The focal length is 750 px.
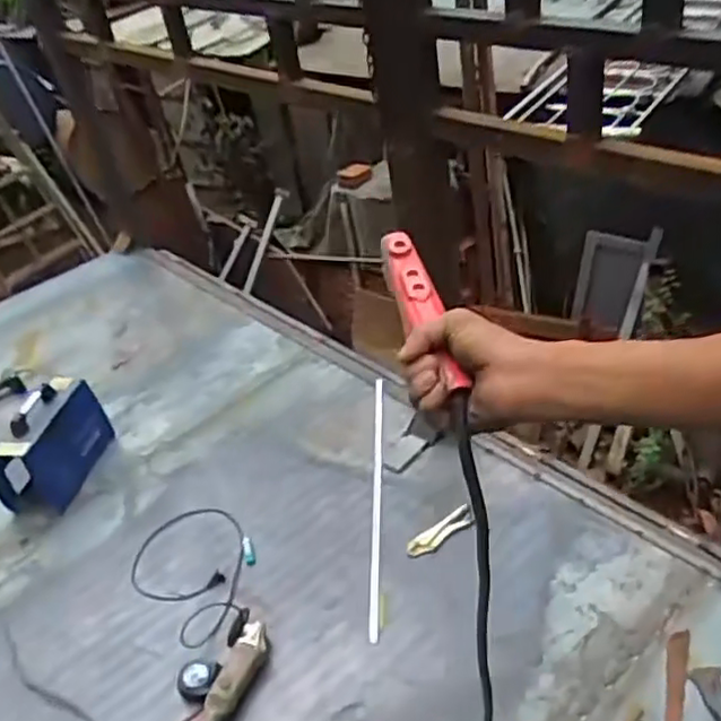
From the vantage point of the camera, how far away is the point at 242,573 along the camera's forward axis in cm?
193.7

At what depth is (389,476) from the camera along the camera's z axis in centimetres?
217.1

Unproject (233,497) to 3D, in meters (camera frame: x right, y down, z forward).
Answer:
(-0.367, 0.401, 2.181)

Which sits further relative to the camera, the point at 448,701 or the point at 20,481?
the point at 20,481

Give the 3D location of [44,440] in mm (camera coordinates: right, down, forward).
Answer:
(-927, 238, 2252)

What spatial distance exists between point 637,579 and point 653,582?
36 mm

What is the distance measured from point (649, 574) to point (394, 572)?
0.62 m

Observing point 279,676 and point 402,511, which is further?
point 402,511

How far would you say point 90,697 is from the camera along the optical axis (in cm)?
170.5

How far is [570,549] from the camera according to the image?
1.83m

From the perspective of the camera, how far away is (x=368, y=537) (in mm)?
1994

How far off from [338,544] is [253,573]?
0.23m

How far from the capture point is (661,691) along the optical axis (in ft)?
4.83

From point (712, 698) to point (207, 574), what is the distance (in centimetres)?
122.1

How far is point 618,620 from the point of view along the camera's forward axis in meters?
1.62

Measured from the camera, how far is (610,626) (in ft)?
5.28

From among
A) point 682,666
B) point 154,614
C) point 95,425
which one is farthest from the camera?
point 95,425

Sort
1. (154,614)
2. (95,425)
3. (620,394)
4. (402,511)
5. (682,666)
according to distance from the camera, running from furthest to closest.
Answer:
(95,425) > (402,511) > (154,614) > (682,666) > (620,394)

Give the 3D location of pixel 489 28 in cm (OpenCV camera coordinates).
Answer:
(25.5, -64.8, 149.6)

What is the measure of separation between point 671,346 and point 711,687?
126.1 centimetres

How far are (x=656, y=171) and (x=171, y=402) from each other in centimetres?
172.0

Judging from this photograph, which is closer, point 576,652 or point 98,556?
point 576,652

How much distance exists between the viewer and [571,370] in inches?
20.30
